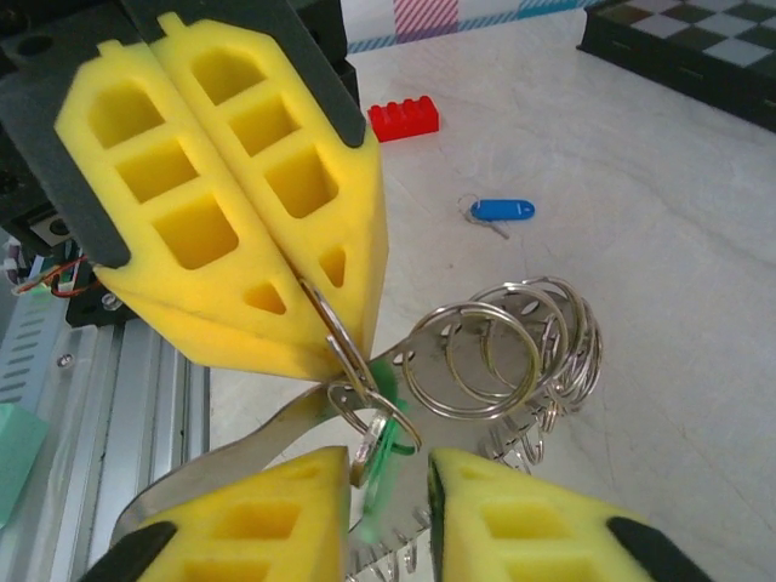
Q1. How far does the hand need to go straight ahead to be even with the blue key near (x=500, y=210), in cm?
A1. roughly 29.2 centimeters

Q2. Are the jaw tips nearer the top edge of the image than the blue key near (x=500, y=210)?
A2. no

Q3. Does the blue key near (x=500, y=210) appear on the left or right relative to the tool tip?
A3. right

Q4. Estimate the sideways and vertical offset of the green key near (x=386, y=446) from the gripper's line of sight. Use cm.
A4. left by 0.1 centimeters; up by 0.7 centimeters

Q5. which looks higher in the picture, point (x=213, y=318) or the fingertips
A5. point (x=213, y=318)

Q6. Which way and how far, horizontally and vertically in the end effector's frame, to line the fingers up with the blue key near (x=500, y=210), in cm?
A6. right by 8.8 centimeters; down by 3.3 centimeters

